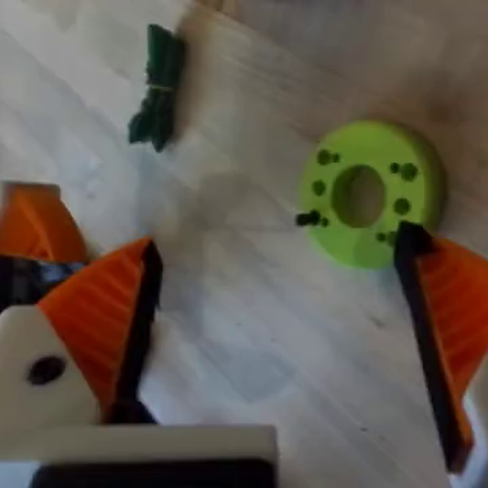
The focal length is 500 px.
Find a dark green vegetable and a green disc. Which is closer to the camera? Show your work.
Dark green vegetable: at (156, 88), depth ≈ 42.5 cm
Green disc: at (370, 190), depth ≈ 31.5 cm
Comparison: 31.5 < 42.5
Answer: green disc
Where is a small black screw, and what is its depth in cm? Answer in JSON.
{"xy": [309, 216], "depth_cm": 32.2}
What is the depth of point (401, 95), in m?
0.301
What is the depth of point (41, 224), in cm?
25.3
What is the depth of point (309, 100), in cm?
34.7
